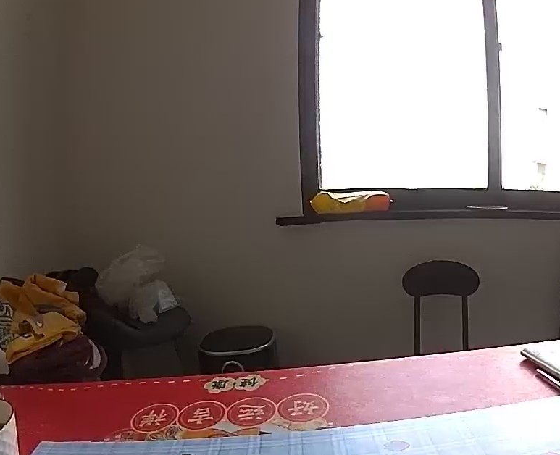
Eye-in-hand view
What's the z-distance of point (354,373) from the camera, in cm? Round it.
Roughly 67 cm.
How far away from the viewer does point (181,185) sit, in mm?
The depth is 1414 mm.
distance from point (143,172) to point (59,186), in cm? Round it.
That's roughly 32 cm.
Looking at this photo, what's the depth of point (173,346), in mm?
Roughly 1355 mm.
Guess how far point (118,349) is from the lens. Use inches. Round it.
I'd say 44 in.
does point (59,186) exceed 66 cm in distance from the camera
yes
